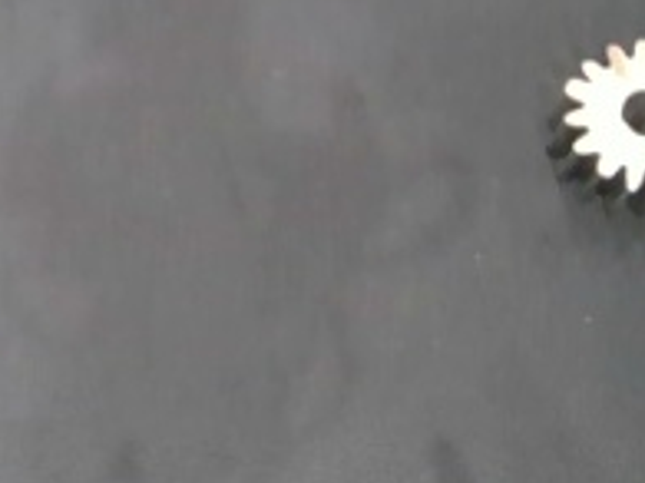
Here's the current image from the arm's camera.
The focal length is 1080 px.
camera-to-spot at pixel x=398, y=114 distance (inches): 15.4
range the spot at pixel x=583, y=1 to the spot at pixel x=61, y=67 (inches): 7.6
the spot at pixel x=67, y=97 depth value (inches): 15.4
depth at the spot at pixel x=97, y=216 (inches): 15.0
